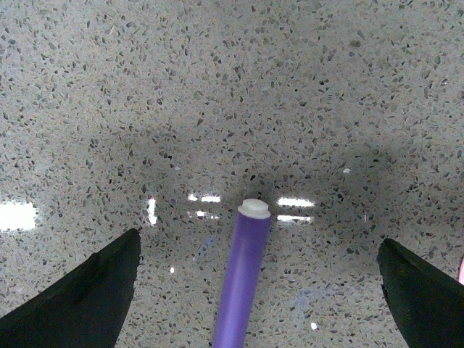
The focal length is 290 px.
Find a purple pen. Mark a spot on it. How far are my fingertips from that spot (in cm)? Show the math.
Where the fingertips would meet: at (257, 239), depth ≈ 10.2 cm
Purple pen: at (243, 275), depth ≈ 12.7 cm
Forward = object depth − fingertip depth = 12.7 − 10.2 = 2.5 cm
Right of the fingertips ≈ -0.4 cm
Down from the fingertips ≈ 2.1 cm
Total distance = √(forward² + right² + down²) = √(2.5² + (-0.4)² + 2.1²) = 3.3 cm
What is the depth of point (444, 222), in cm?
12.9
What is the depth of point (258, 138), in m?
0.128
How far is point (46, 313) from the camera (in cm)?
6.1
